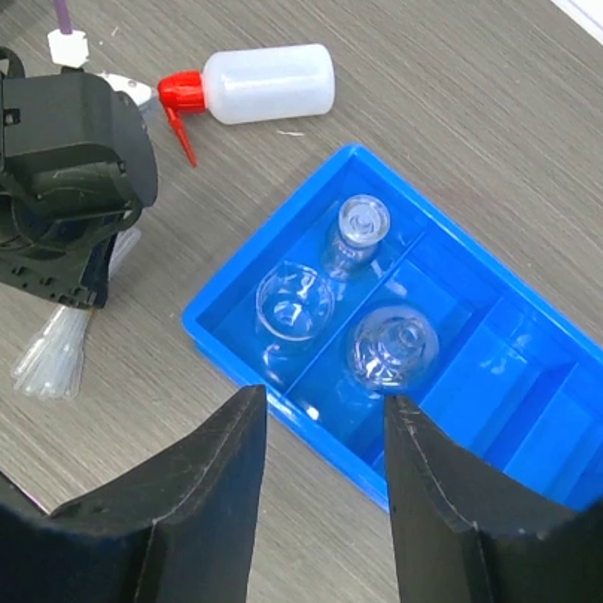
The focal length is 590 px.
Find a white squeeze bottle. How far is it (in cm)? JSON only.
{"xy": [286, 82], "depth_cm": 49.1}
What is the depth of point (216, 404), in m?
0.475
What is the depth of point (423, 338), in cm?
44.7
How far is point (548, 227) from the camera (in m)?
0.564
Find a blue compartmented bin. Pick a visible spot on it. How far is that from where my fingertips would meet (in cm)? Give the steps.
Where the fingertips would meet: pixel (321, 406), depth ≈ 14.9 cm
Blue compartmented bin: pixel (520, 387), depth ≈ 51.6 cm
Forward = object depth - fingertip depth = 51.6 - 14.9 = 36.7 cm
Right of the fingertips ≈ 16.9 cm
Down from the fingertips ≈ 2.8 cm
Total distance = √(forward² + right² + down²) = √(36.7² + 16.9² + 2.8²) = 40.5 cm
